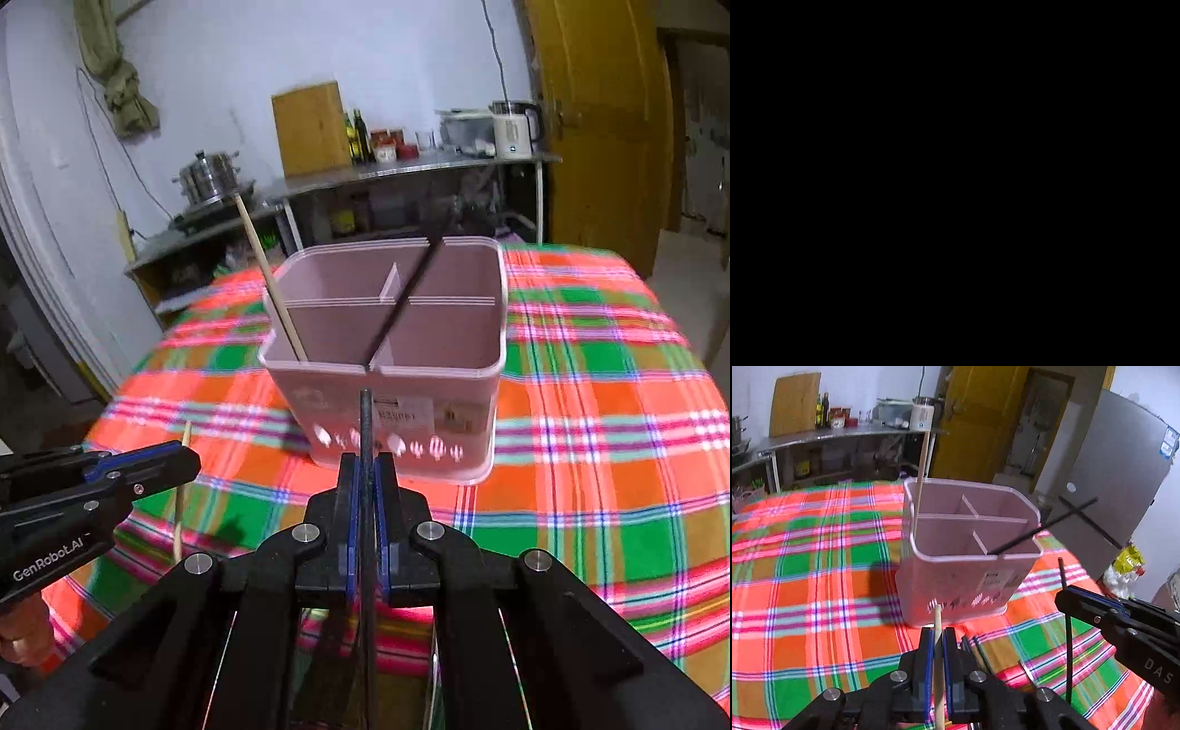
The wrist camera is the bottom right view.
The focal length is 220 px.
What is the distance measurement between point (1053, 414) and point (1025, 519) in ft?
12.517

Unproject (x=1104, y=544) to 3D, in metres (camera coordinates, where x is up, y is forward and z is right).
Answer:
(0.052, 1.006, 0.833)

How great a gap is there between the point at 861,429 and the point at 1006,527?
4.159 feet

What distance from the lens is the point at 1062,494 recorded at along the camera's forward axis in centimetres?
116.1

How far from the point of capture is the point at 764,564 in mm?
230

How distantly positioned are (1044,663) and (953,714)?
235 mm

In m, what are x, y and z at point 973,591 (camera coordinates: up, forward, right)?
(-0.047, 0.234, 0.019)

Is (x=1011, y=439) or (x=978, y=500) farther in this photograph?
(x=1011, y=439)

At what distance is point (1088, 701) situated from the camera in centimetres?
20.0

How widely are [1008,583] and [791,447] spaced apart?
1.498 m

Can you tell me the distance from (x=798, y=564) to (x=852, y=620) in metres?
0.129

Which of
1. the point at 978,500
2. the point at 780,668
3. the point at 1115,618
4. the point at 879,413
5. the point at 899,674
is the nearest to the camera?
the point at 899,674

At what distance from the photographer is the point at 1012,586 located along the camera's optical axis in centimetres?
25.8

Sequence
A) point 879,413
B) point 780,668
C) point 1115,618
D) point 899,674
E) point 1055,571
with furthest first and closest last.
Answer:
1. point 879,413
2. point 1055,571
3. point 780,668
4. point 1115,618
5. point 899,674

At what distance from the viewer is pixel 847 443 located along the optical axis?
1.265 metres

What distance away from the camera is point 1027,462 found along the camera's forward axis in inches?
143.83

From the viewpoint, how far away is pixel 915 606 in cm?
22.4

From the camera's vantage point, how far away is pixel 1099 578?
111.2 centimetres

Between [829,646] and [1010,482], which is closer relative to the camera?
[829,646]

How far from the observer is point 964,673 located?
7.7cm

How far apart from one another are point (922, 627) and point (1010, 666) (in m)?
0.120

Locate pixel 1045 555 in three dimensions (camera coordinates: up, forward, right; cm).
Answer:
(-1.0, 42.8, 18.8)
